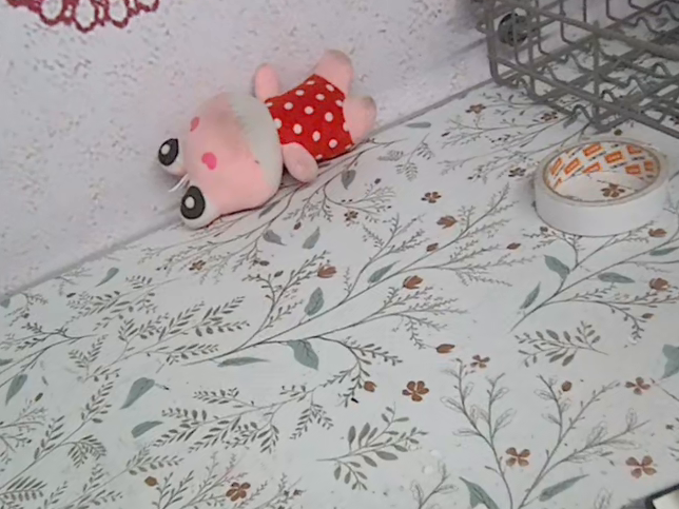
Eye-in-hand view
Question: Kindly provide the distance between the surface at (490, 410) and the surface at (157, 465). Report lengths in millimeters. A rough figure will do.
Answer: 219 millimetres.

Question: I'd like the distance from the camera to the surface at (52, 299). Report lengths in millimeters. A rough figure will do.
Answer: 644 millimetres.

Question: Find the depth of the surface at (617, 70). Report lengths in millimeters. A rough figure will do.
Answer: 714 millimetres.

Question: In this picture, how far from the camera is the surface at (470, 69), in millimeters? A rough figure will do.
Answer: 795 millimetres.

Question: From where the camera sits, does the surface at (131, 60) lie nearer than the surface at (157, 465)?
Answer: No.

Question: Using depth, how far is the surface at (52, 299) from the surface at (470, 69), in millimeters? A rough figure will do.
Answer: 490 millimetres.

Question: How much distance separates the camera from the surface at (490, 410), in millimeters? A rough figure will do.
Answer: 433 millimetres.

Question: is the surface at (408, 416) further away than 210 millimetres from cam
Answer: Yes.

